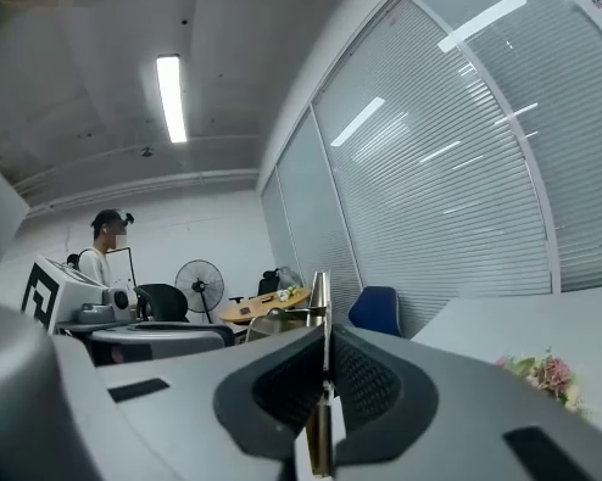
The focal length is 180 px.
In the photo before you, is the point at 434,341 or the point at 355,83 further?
the point at 355,83

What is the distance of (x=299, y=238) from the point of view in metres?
2.16

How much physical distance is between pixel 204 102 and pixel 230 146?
1066 mm

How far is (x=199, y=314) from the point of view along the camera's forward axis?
2840 mm

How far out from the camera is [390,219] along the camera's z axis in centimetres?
93.8

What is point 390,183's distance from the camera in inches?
35.13

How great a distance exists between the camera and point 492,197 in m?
0.45

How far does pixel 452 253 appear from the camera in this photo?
2.113ft

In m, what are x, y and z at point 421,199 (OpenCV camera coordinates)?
(0.560, -0.197, 0.748)

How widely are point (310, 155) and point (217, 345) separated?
1.71 metres

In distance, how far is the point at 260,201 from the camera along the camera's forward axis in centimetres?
355.5

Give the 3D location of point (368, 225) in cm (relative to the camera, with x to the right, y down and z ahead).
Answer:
(42.3, -9.2, 110.7)

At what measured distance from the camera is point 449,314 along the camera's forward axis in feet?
1.79

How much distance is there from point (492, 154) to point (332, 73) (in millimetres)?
1264

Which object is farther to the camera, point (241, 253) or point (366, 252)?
point (241, 253)

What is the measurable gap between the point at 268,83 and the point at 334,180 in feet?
7.24

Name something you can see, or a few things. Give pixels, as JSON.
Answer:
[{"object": "strip", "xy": [321, 294]}]

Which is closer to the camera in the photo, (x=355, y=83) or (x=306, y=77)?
(x=355, y=83)
